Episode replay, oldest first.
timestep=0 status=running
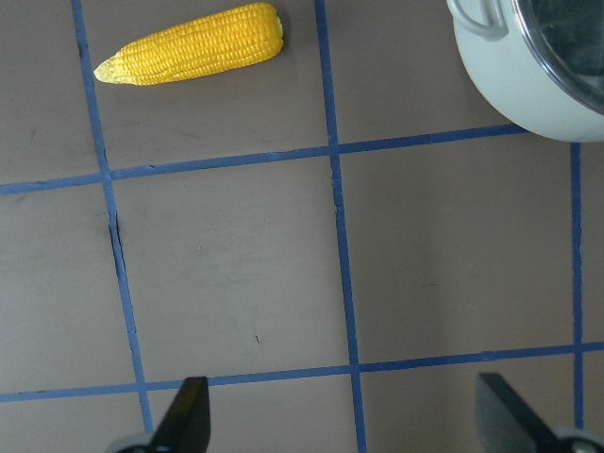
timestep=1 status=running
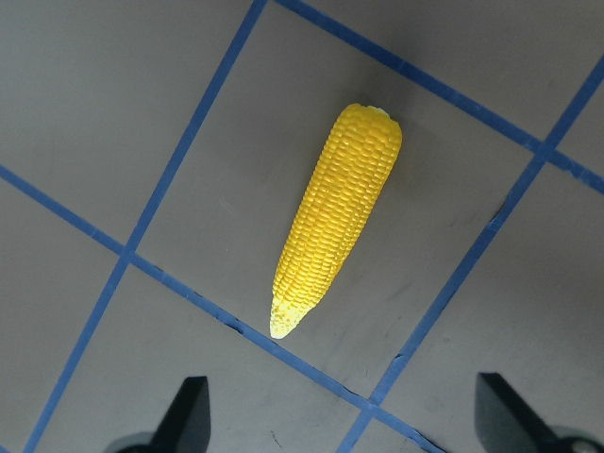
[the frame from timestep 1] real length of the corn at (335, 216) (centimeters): 18.4
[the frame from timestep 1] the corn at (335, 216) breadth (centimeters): 4.7
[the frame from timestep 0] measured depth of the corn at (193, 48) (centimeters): 39.4
